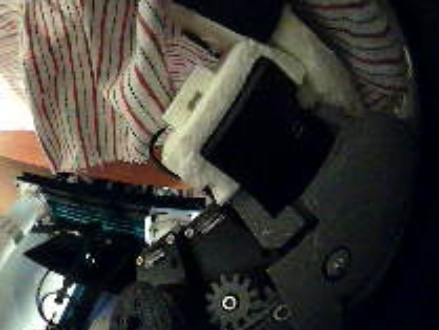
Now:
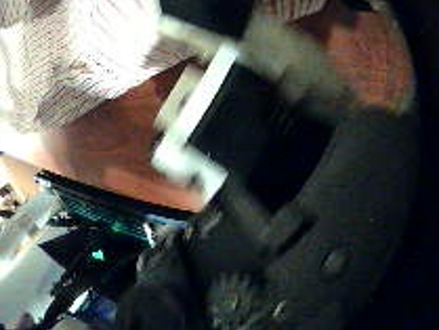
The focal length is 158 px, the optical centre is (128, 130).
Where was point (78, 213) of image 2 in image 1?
[66, 217]
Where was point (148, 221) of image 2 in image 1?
[149, 214]
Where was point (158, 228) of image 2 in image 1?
[160, 219]
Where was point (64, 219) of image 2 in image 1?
[45, 225]
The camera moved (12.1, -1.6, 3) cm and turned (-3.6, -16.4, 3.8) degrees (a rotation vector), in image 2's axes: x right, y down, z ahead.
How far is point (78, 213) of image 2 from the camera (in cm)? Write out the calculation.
In image 1: (66, 217)
Lens distortion: too large to triangulate
Estimated depth ~ 48.8 cm
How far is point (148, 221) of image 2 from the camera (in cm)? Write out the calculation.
In image 1: (149, 214)
Lens distortion: too large to triangulate
Estimated depth ~ 29.5 cm
